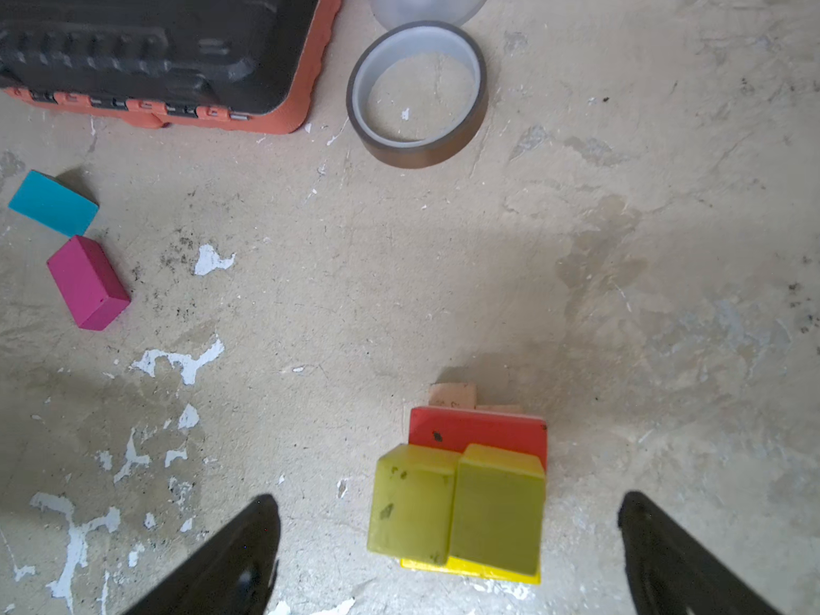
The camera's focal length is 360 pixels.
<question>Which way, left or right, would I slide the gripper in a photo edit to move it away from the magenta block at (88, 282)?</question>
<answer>Right</answer>
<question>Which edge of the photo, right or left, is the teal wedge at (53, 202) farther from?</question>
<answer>Right</answer>
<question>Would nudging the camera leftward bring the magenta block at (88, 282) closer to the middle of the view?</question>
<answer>Yes</answer>
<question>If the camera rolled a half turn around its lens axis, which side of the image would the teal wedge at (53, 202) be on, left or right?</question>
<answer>Right</answer>
